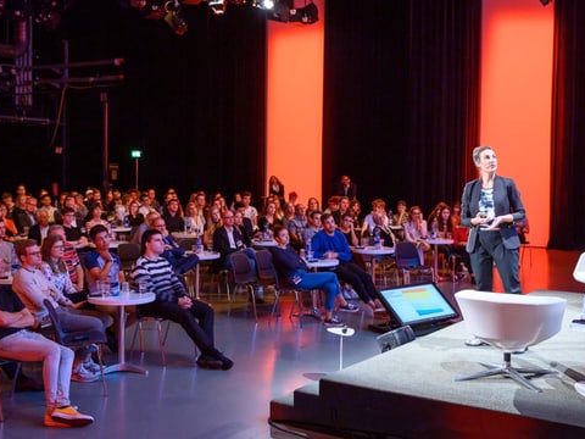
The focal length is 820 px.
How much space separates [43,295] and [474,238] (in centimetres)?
339

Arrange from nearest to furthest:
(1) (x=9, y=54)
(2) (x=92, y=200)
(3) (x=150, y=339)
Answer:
1. (3) (x=150, y=339)
2. (2) (x=92, y=200)
3. (1) (x=9, y=54)

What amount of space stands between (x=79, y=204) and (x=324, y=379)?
352 inches

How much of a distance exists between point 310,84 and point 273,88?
39.7 inches

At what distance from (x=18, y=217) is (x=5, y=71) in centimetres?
713

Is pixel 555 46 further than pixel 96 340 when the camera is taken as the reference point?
Yes

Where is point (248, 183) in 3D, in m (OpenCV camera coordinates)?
(-1.05, -0.85, 19.15)

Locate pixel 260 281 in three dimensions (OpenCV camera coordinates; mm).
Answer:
(-356, 677, 8963)

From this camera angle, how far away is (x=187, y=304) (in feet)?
22.6

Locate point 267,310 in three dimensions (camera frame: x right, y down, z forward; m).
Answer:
(-0.29, 1.06, 9.47)

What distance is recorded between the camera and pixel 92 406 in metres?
5.59

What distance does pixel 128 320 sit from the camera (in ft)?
22.5

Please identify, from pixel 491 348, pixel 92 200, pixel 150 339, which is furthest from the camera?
pixel 92 200

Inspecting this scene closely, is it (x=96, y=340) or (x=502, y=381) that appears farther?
(x=96, y=340)

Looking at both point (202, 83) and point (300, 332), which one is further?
point (202, 83)

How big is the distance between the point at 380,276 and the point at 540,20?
6755 millimetres

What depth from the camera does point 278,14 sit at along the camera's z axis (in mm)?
15365

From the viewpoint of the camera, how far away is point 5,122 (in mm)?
17685

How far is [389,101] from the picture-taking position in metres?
17.2

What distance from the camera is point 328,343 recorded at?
7743mm

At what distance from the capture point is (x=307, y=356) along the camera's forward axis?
7.17 metres

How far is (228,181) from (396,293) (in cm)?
1274

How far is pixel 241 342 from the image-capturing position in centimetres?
775
